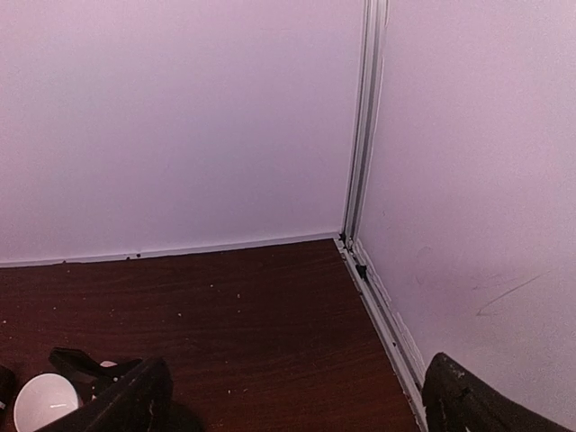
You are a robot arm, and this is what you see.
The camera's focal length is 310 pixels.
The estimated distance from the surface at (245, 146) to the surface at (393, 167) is 27.5 cm.
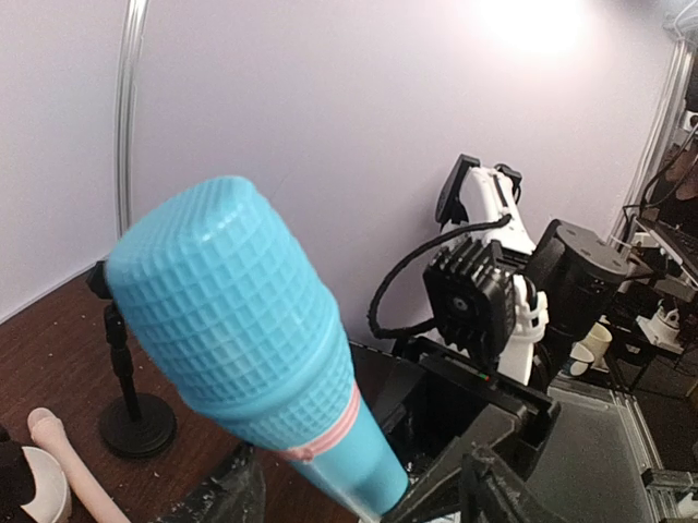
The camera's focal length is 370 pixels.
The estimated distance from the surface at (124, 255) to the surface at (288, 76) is 62.2 cm.
